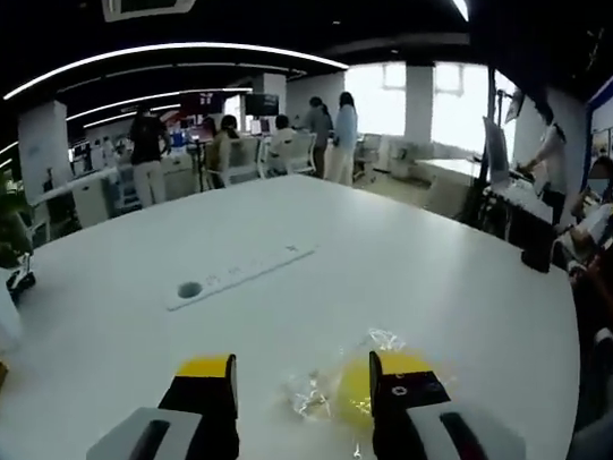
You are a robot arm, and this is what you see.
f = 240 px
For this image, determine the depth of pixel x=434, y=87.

369.4 centimetres.

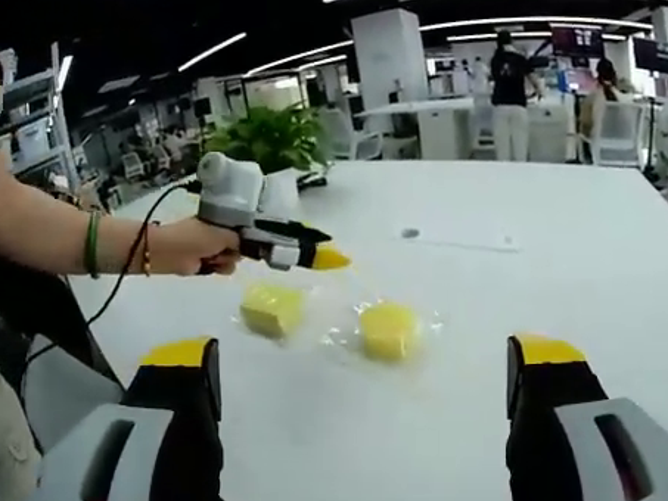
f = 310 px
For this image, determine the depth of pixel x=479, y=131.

282.0 centimetres.

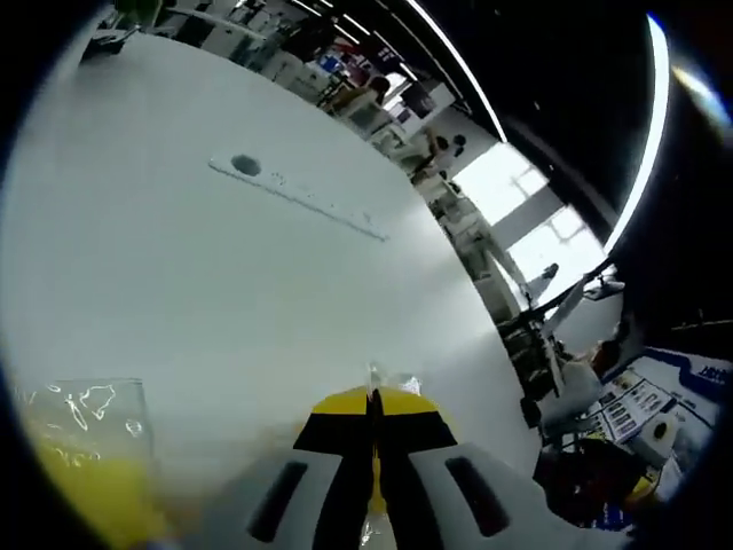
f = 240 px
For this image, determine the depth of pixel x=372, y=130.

215.0 centimetres.

